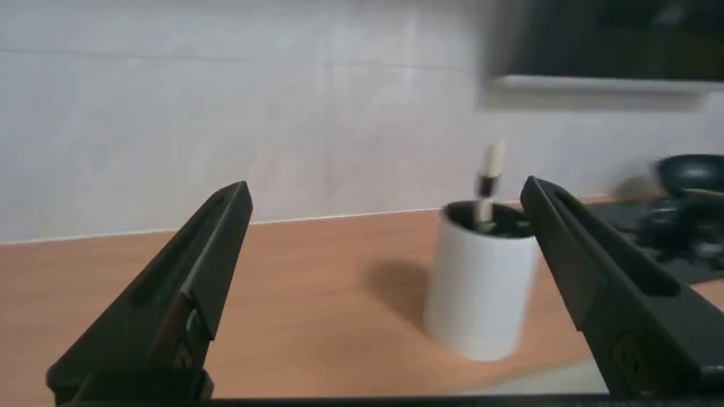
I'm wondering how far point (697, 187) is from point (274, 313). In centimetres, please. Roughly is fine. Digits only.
125
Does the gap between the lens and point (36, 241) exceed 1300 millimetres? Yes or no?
No
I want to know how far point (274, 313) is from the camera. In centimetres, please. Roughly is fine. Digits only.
61
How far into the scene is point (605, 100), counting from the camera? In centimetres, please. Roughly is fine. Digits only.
120
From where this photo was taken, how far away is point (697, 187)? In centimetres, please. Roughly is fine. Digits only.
108
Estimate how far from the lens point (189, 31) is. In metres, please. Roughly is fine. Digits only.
0.77
